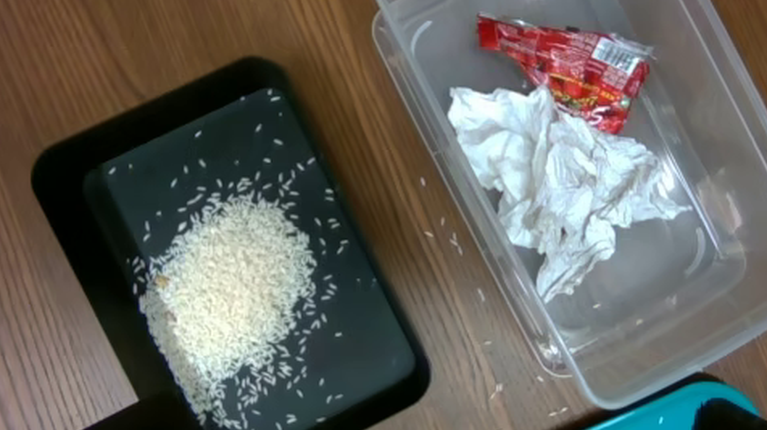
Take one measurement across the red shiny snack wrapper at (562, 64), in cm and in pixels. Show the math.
True size ≈ 12.8 cm
Edges: (477, 32), (637, 93)
Size in the image = √((637 − 477)² + (93 − 32)²) = 171 px
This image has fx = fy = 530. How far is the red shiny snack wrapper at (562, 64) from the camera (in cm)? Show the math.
Distance from the camera = focal length × true size ÷ size in the image = 530 × 12.8 ÷ 171 = 39.7 cm
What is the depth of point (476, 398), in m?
0.411
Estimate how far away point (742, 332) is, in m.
0.320
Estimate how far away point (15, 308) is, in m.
0.381
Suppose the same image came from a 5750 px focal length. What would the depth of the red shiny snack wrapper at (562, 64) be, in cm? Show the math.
Distance from the camera = focal length × true size ÷ size in the image = 5750 × 12.8 ÷ 171 = 430.4 cm
